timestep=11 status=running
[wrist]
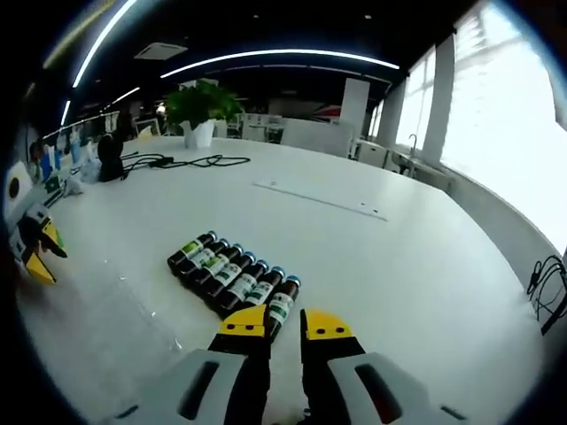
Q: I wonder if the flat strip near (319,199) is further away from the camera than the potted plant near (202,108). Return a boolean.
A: False
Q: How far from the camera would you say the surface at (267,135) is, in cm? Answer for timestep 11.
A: 418.6
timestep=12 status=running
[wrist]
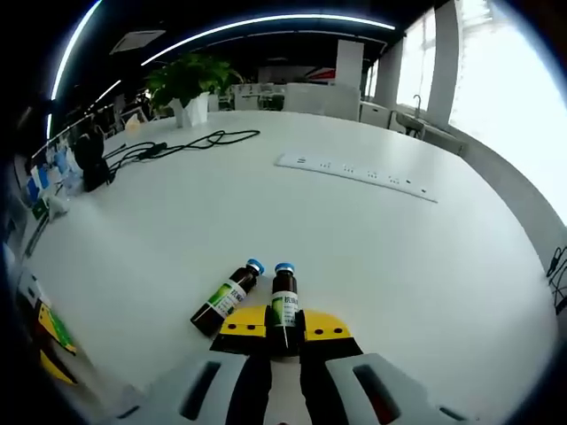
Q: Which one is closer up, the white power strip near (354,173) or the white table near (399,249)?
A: white table
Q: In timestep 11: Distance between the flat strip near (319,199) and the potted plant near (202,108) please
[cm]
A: 61.6
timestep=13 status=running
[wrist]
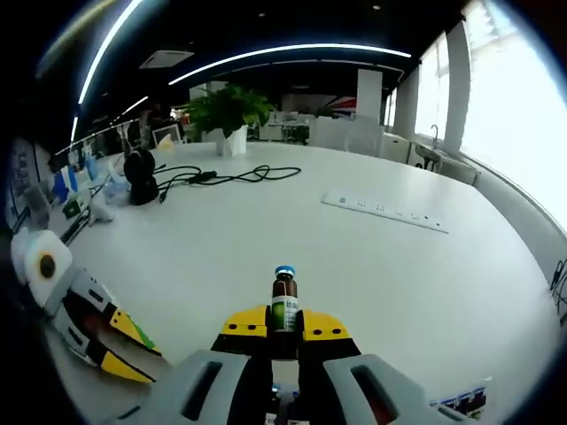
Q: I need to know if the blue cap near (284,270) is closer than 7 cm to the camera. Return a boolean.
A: False
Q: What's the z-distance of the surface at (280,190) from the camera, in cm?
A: 43.5
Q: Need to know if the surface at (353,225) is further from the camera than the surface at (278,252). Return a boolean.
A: True
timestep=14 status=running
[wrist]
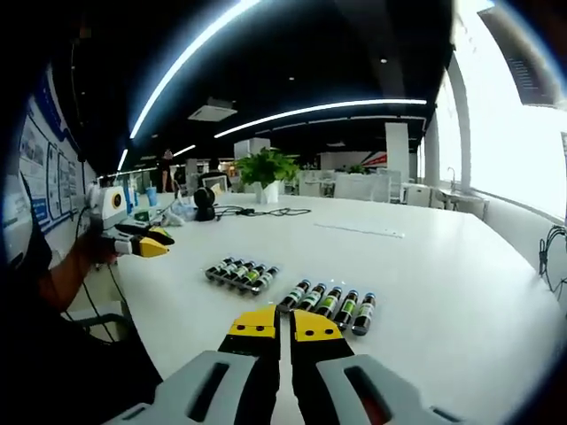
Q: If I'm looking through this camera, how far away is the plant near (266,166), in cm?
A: 99.1
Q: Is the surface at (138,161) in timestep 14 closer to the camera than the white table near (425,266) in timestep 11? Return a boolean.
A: False
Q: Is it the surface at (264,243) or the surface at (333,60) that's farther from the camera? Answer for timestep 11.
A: surface at (333,60)
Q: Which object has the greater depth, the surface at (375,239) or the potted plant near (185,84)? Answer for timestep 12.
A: potted plant near (185,84)
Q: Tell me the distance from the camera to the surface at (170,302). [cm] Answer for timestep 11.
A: 13.6
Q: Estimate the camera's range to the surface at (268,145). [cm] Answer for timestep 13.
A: 94.9
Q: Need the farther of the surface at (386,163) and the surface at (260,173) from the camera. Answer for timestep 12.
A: surface at (386,163)
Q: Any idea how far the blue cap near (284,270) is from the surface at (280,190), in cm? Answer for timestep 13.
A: 32.6
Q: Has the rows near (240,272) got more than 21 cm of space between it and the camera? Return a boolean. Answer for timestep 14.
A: True
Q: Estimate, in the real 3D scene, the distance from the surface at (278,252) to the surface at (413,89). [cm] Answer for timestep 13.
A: 491.3
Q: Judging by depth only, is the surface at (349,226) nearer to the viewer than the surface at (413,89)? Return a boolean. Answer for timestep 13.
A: True
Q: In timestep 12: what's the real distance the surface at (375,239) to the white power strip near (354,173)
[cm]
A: 15.3
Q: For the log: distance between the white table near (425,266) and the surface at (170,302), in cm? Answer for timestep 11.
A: 32.6
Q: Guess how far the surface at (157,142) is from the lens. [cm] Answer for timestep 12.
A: 46.7
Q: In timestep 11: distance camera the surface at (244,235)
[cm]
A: 24.3
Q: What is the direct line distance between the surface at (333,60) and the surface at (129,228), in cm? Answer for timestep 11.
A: 504.0
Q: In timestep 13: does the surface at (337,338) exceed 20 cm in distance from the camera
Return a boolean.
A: False
